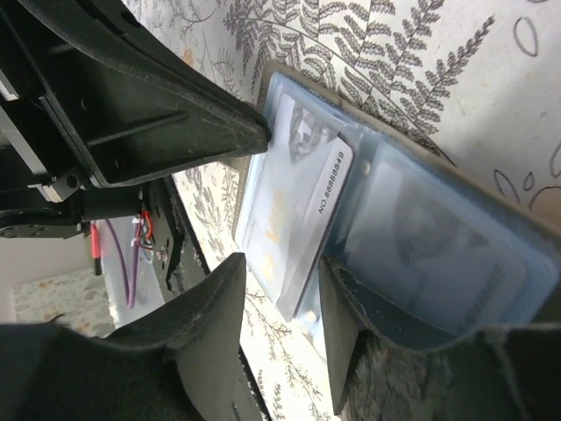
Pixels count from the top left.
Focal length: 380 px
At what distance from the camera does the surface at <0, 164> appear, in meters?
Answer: approx. 0.286 m
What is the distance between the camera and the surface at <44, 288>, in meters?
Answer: approx. 2.090 m
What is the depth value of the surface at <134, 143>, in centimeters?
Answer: approx. 17.8 cm
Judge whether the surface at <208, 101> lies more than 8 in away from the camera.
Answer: nope
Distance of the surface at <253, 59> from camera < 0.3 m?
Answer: yep
